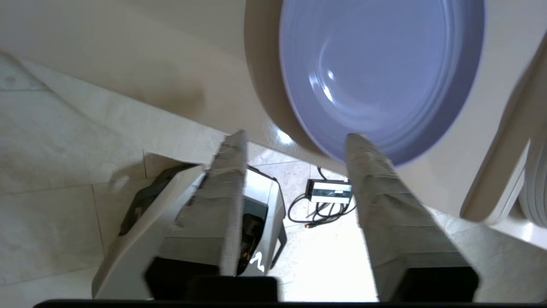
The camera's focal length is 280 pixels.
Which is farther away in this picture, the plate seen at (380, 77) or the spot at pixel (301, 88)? plate seen at (380, 77)
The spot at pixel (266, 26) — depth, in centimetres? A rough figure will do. 18
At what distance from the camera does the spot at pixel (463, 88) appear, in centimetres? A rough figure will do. 25
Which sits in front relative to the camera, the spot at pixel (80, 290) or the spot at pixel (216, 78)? spot at pixel (216, 78)
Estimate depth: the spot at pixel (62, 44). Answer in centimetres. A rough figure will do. 14
